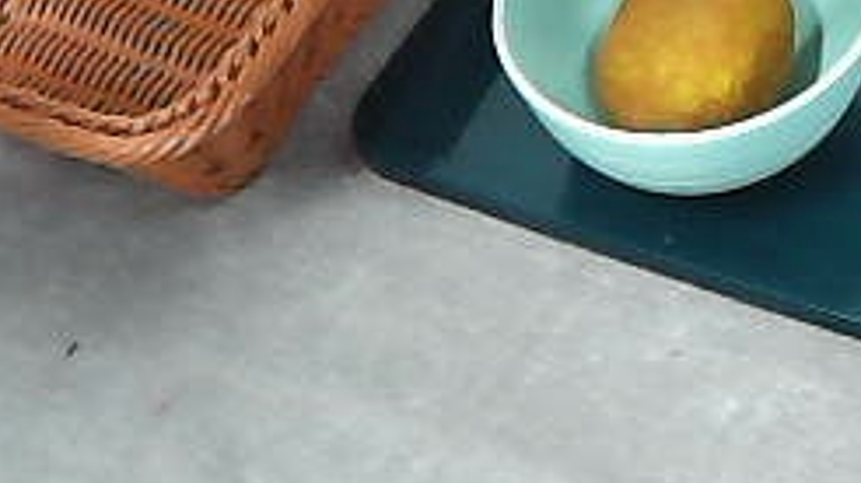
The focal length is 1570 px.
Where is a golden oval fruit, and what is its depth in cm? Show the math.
Position in the image: (698, 47)
Edges: (596, 43), (799, 43)
Apparent size = 799 − 596 = 203 px
Physical size ≈ 6.2 cm
Depth = focal length × physical size / apparent size = 1570 × 6.2 / 203 = 48.0 cm
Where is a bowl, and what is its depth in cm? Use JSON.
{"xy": [551, 33], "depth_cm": 49.1}
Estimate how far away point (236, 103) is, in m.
0.482
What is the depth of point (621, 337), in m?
0.474
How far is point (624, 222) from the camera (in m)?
0.496
